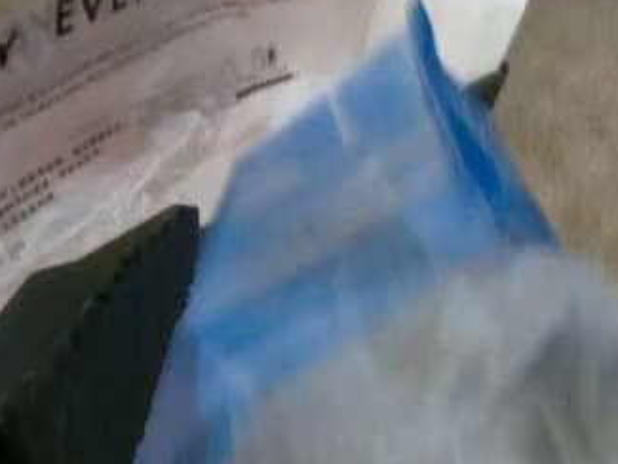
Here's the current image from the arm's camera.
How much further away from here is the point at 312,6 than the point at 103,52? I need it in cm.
5.0 centimetres

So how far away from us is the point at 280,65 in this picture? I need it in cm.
38.4 centimetres

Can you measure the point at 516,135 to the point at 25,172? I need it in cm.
60.6 centimetres

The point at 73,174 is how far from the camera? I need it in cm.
33.3 centimetres

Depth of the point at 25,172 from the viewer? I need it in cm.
31.6 centimetres

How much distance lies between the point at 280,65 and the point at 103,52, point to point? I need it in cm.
11.0 centimetres

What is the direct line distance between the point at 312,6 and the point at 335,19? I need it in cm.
2.0 centimetres

